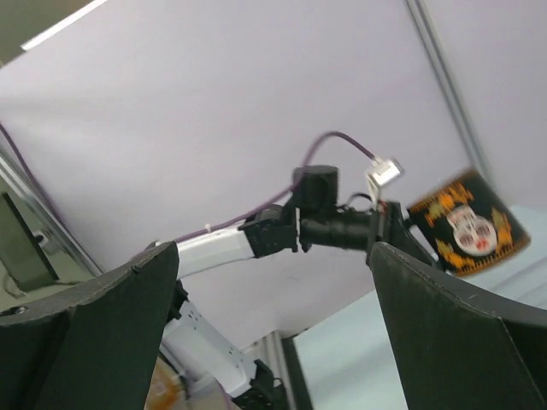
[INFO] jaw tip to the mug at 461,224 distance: 342 mm
